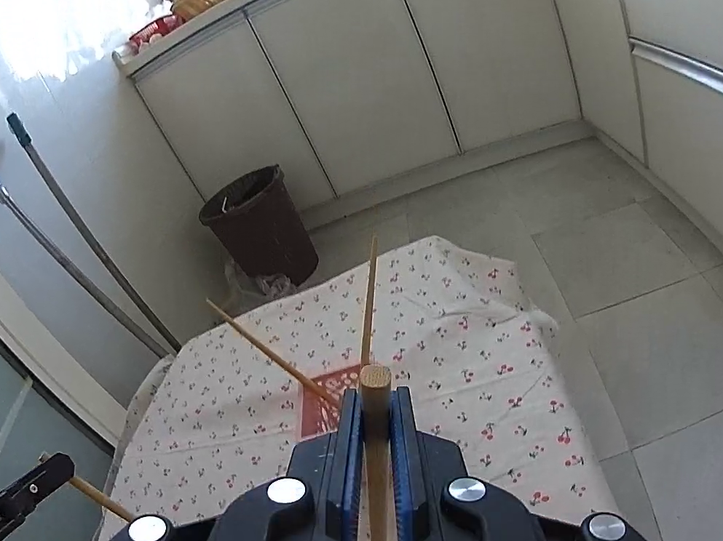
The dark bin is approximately 22 cm in width.
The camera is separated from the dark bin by 108 cm.
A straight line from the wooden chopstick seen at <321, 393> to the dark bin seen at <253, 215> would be 77 cm long.
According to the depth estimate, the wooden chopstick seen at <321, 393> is 41 cm from the camera.
